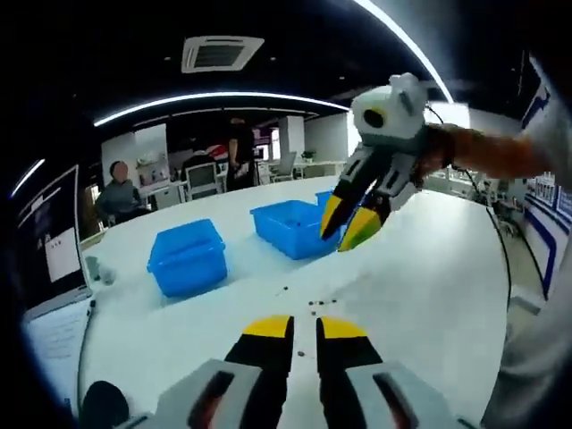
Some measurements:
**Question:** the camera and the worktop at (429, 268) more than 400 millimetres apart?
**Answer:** No

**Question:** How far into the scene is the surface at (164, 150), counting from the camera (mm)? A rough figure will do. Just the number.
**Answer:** 2749

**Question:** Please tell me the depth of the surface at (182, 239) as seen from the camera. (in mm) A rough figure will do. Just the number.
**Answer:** 343

